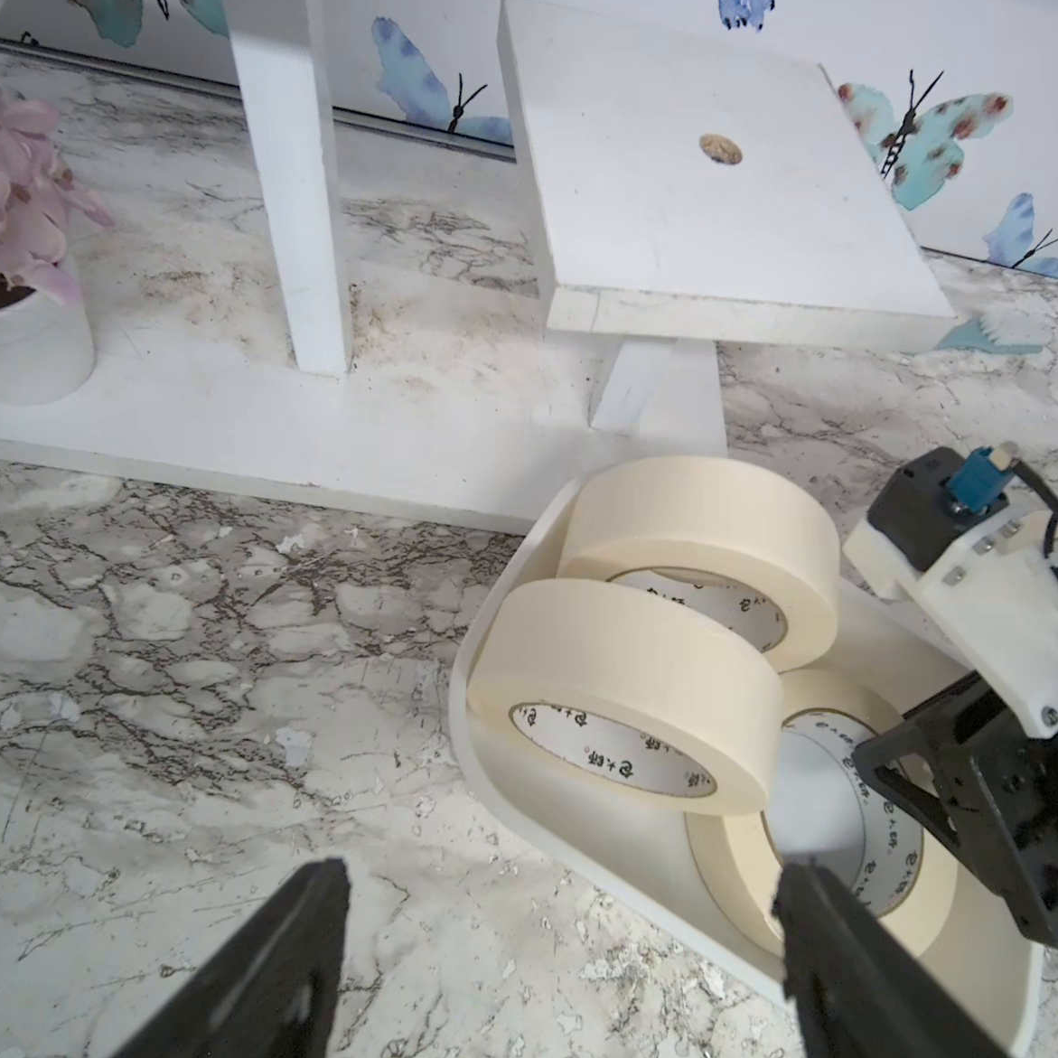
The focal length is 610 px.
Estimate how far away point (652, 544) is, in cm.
22.1
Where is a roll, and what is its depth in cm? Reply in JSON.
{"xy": [706, 532], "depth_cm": 21.5}
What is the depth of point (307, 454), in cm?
29.9
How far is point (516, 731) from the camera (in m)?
0.225
